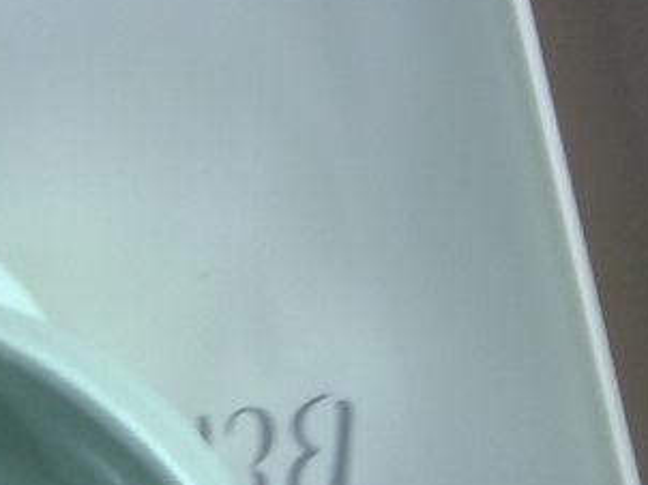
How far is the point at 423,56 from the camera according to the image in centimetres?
24.7

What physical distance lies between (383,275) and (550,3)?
0.08m

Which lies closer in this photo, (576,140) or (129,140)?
(576,140)

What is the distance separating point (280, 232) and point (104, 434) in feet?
0.28

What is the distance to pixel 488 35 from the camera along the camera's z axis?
9.59 inches

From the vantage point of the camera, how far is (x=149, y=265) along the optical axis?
0.27 m

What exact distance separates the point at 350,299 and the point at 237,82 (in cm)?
6.3

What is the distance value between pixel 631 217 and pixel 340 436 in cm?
9.0

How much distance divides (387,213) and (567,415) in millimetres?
64

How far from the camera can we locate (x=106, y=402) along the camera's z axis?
0.607ft

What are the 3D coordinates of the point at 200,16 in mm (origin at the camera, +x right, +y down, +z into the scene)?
(-32, -60, 257)

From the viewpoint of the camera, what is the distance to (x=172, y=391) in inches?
10.56

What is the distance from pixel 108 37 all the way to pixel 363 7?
0.07 metres

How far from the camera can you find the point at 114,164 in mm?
266

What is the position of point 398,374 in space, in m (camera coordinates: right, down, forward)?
(0.018, 0.033, 0.256)

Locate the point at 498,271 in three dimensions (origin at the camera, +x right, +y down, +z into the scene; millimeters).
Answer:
(42, 7, 249)

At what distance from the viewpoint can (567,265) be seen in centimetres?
24.6

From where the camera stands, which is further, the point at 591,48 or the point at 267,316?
the point at 267,316

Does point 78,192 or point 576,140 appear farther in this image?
point 78,192

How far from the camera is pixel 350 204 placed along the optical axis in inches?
9.99

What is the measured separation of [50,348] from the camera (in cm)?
19.1
